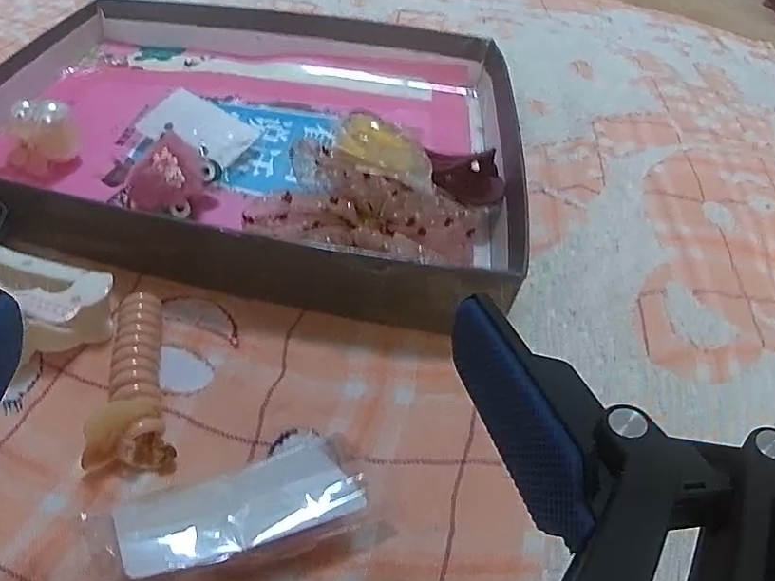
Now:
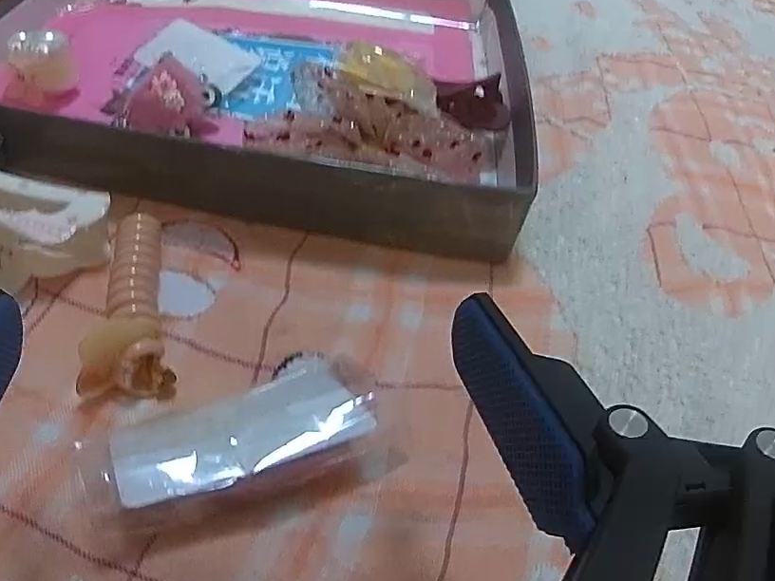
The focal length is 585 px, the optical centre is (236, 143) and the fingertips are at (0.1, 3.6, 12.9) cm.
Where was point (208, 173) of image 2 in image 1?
[208, 253]
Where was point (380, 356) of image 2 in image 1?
[372, 433]
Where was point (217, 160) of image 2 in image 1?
[216, 242]
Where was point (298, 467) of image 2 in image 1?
[292, 542]
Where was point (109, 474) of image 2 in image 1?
[114, 547]
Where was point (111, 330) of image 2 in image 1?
[114, 410]
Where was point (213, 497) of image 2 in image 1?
[211, 569]
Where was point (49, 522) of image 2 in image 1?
out of view
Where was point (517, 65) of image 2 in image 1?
[512, 135]
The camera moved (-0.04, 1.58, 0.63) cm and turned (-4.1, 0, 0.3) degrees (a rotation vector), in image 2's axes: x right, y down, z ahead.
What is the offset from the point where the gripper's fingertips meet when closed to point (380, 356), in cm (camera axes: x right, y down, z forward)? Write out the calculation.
Same point in image 1: (372, 433)
Lens distortion: too large to triangulate
Estimated depth ≈ 17.9 cm
Right of the camera ≈ 4.7 cm
Down from the camera ≈ 7.0 cm
Offset = (right, down, depth) − fingertips = (4.7, 7.0, 17.9) − (0.1, 3.6, 12.9) = (4.6, 3.4, 5.0) cm
If I closed now, would that point be between the fingertips? no
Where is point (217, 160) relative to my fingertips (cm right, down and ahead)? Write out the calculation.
Same point in image 1: (216, 242)
Lens distortion: small
Without the rotation = (216, 242) rotated by (4.1, 0, -0.3) degrees = (217, 199)
Shift in y = 199 − 160 = 39 px
Pixels from centre = 199 − 143 = 56 px
Depth = (focal length × move down − pixels from centre × move ahead) ÷ shift = (585 × 1.58 − 56 × 0.63) ÷ 39 = (924.3 − 35.28) ÷ 39 = 889.02 ÷ 39 = 22.8 cm
Right of the camera = (x − centre x) × depth ÷ focal length = (217 − 236) × 22.8 ÷ 585 = -0.7 cm
Down from the camera = (y − centre y) × depth ÷ focal length = (160 − 143) × 22.8 ÷ 585 = 0.7 cm
Offset = (right, down, depth) − fingertips = (-0.7, 0.7, 22.8) − (0.1, 3.6, 12.9) = (-0.8, -2.9, 9.9) cm
If I closed now, would that point be between the fingertips? no
